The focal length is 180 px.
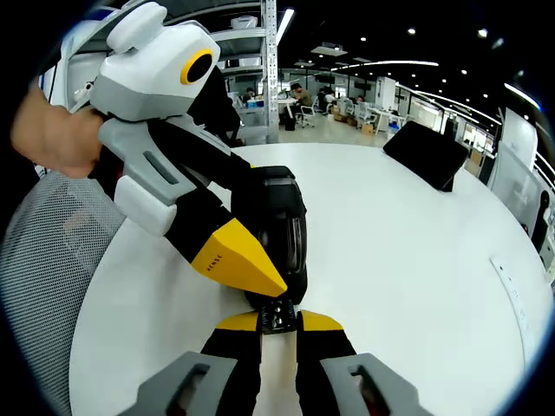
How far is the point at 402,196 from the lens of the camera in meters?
0.291

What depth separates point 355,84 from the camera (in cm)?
456.6

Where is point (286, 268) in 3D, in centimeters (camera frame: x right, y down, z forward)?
(0.4, 2.9, 10.9)

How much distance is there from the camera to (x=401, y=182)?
338mm

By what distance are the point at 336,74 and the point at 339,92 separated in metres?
0.723

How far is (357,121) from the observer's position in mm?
3959

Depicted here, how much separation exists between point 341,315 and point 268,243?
0.324 feet

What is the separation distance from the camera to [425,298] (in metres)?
0.136

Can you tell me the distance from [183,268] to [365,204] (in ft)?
0.885

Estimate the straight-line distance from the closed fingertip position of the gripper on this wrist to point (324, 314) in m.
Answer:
0.042

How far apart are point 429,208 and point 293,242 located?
319 mm

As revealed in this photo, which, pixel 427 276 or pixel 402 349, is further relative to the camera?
pixel 427 276

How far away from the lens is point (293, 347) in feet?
0.389

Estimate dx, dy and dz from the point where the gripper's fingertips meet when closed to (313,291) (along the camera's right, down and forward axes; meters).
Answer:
(0.026, 0.005, 0.034)

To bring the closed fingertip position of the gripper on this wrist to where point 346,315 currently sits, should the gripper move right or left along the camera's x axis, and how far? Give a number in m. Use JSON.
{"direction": "right", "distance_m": 0.053}

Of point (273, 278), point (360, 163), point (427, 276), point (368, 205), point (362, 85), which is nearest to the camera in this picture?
point (273, 278)

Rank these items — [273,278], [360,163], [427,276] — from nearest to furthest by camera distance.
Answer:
[273,278] < [427,276] < [360,163]

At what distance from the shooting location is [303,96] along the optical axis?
14.079 feet

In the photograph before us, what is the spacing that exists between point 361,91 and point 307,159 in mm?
6517

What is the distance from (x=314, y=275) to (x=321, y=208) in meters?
0.117

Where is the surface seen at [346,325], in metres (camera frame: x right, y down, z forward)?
(0.056, 0.089, 0.131)

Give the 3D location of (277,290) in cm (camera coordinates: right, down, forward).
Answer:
(-0.2, 3.8, 9.4)

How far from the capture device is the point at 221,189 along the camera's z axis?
31.8 cm

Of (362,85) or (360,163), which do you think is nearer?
(360,163)

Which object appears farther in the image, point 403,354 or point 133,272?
point 133,272

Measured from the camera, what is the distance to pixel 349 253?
19.4 cm

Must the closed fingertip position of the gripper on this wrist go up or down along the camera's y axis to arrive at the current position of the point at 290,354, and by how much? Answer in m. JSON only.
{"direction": "down", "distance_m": 0.042}
